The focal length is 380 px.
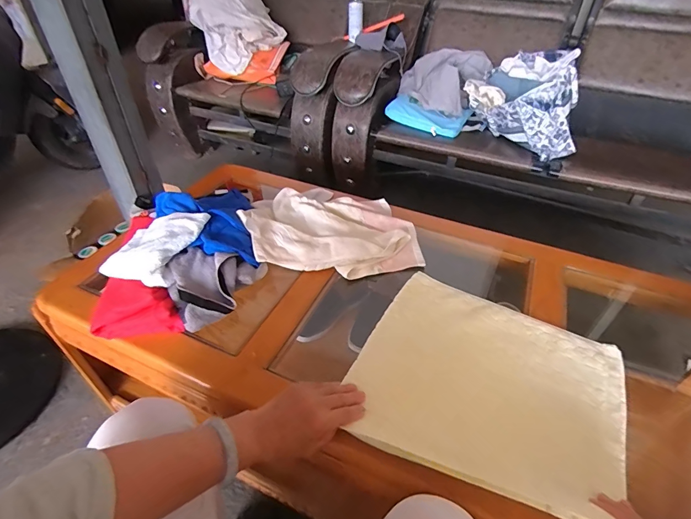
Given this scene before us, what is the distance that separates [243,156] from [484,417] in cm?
169.5

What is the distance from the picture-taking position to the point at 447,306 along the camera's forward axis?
644 millimetres

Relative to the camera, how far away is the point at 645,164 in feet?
4.267

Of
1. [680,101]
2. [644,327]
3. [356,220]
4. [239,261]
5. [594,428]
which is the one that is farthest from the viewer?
[680,101]

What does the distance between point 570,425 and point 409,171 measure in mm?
1058

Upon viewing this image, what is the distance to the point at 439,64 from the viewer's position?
4.739 ft

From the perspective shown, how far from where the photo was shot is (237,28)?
5.149 feet

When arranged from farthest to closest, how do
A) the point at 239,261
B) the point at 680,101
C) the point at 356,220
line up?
the point at 680,101 > the point at 356,220 > the point at 239,261

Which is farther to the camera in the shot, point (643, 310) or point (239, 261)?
point (643, 310)

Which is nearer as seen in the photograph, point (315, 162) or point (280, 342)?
point (280, 342)

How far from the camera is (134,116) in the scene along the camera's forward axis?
32.13 inches

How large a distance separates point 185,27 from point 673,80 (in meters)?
1.818

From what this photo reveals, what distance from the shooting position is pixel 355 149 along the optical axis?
4.218 ft

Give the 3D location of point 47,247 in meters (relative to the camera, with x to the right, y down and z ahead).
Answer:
(-1.066, -0.042, 1.348)

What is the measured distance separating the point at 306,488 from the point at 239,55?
5.374ft

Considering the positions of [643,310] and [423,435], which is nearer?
[423,435]

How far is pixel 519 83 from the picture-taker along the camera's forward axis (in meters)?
1.186

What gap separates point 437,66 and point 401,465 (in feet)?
4.669

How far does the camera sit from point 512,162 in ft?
3.717

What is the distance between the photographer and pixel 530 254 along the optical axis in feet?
2.566

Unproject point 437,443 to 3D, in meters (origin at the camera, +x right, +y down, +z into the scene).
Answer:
(0.120, 0.239, 0.490)

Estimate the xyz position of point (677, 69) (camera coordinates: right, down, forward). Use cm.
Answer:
(115.6, -66.0, 131.1)

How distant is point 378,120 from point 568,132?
0.601m
